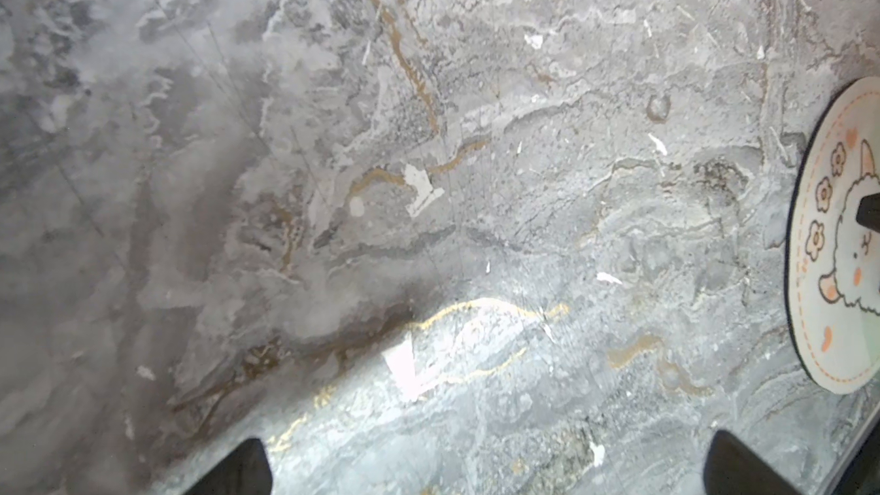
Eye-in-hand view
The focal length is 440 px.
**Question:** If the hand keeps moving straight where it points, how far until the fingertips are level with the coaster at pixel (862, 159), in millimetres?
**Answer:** 180 millimetres.

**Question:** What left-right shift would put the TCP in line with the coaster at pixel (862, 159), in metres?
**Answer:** Right 0.222 metres.

